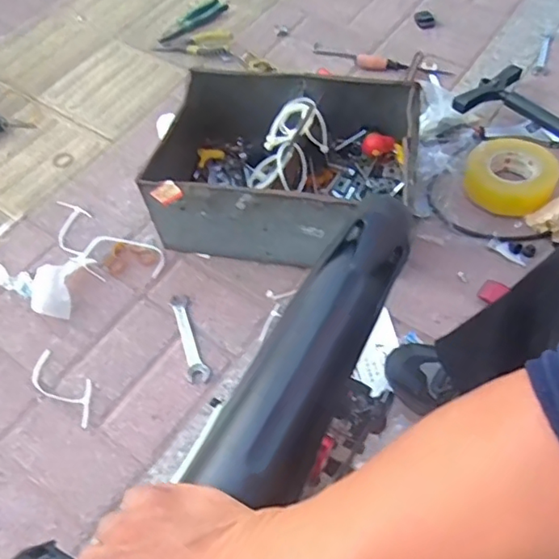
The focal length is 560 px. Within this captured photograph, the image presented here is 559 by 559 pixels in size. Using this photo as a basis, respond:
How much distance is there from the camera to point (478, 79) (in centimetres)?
114.6

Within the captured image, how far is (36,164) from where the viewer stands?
3.577 feet

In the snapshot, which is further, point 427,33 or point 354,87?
point 427,33

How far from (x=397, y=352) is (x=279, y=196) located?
28.0cm

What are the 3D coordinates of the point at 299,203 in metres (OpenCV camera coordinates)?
(0.028, -0.107, 0.801)

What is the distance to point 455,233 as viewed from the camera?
0.945 m

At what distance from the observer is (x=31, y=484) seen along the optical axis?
0.770 m

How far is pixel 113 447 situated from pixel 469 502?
657mm

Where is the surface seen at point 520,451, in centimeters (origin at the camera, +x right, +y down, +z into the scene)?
(9.7, 6.9, 22.7)

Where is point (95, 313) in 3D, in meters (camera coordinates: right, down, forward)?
(-0.295, 0.054, 0.907)

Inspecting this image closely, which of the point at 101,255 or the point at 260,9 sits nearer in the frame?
the point at 101,255

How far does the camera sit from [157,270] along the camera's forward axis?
0.950 m

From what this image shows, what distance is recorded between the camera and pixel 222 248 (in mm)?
931

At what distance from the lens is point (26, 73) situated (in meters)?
1.315

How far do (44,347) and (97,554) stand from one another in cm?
65.1

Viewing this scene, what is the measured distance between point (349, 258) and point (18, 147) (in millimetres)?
925

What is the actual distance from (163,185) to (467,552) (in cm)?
70.2

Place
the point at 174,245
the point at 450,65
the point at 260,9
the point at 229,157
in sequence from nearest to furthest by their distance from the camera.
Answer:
the point at 174,245 → the point at 229,157 → the point at 450,65 → the point at 260,9

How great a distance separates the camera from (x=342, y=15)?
1309 millimetres

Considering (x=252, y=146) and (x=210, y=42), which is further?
(x=210, y=42)

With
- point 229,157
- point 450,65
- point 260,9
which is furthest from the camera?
point 260,9

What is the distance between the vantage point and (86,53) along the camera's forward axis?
4.377 ft

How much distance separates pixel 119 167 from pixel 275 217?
0.421 metres
